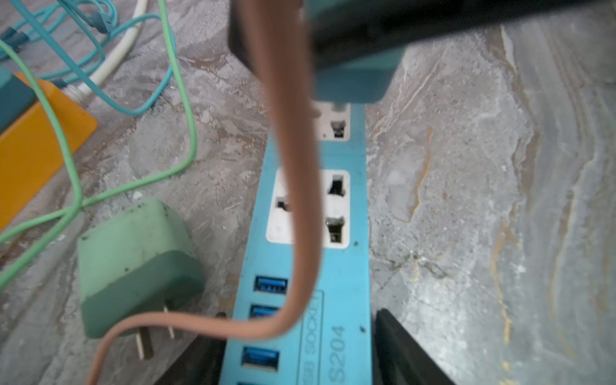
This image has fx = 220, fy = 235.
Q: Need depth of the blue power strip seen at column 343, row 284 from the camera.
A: The camera is separated from the blue power strip seen at column 343, row 284 by 8 cm.
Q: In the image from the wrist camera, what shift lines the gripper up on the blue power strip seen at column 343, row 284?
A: In the wrist camera view, aligning the jaws with the blue power strip seen at column 343, row 284 takes a move of 1 cm to the right and 3 cm up.
